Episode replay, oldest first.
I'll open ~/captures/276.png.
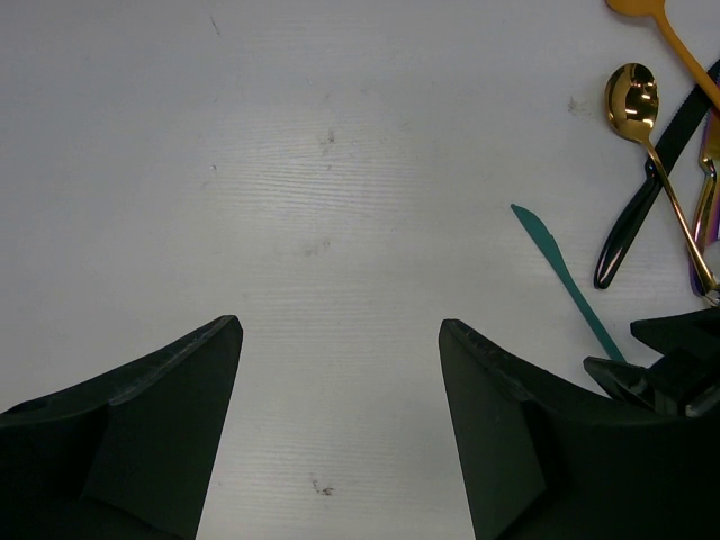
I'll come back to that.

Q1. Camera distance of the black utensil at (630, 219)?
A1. 332 millimetres

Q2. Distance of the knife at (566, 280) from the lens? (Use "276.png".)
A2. 335 millimetres

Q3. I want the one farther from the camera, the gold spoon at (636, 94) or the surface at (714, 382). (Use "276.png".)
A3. the gold spoon at (636, 94)

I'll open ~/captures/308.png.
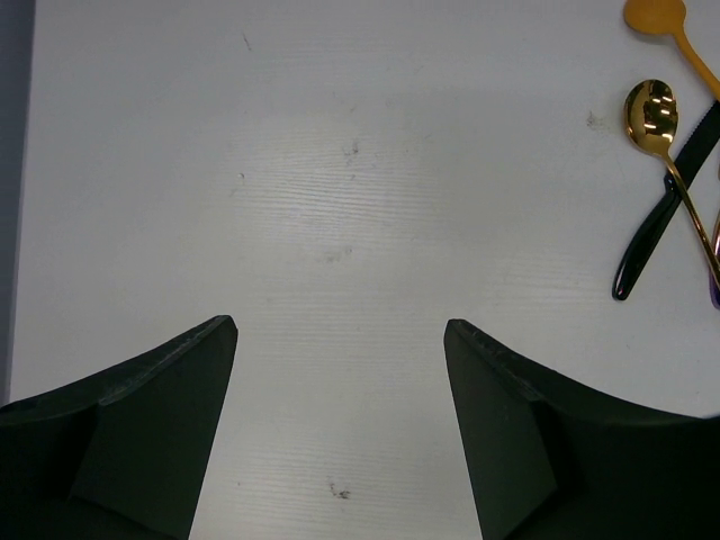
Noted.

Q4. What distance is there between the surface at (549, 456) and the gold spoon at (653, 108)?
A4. 352 millimetres

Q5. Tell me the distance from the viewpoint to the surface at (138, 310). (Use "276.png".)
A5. 349 millimetres

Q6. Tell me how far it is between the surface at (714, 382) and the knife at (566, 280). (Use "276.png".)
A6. 158 millimetres

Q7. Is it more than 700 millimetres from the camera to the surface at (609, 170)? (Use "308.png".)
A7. no

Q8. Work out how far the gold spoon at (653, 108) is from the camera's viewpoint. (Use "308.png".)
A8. 323 millimetres

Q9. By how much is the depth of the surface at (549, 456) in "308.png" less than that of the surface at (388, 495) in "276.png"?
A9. 265 millimetres

